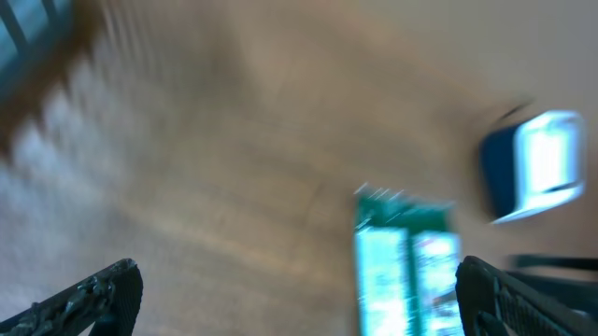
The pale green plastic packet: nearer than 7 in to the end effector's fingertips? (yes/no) no
